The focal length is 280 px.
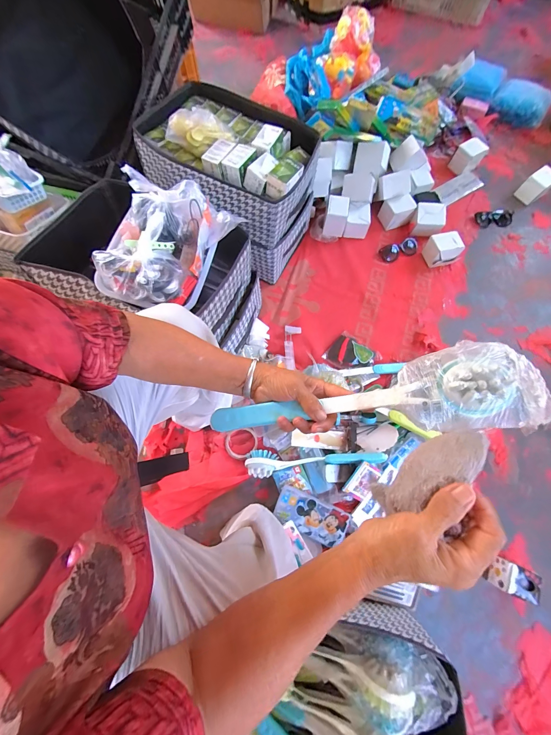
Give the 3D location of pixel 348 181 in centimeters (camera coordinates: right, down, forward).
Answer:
(25.6, -65.4, 97.1)

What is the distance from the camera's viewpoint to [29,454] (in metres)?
0.165

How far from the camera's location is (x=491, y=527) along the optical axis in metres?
0.213

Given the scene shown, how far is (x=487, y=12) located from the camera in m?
1.568

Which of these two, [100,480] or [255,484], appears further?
[255,484]

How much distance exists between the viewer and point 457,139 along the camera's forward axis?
46.00 inches

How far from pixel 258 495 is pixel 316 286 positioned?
27.26 inches

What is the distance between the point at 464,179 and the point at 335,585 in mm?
1465

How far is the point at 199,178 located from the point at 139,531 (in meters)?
0.730

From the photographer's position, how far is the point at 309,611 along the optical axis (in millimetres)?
235

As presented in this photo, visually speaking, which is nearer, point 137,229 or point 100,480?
point 100,480

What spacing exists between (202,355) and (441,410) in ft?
0.945

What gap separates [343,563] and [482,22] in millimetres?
2777

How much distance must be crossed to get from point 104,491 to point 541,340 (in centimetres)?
123.2

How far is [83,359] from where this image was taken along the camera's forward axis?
266mm

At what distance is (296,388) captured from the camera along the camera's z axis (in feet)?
1.085

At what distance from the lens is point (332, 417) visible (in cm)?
34.3

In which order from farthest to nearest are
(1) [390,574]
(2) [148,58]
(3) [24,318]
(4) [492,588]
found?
(2) [148,58] > (4) [492,588] > (1) [390,574] > (3) [24,318]

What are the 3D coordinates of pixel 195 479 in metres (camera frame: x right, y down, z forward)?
(-0.201, 0.283, 0.697)

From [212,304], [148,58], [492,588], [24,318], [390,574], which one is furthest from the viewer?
[148,58]

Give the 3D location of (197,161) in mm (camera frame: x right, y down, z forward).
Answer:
(-206, -542, 729)

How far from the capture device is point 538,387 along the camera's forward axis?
30.0 centimetres

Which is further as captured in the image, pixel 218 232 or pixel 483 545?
pixel 218 232
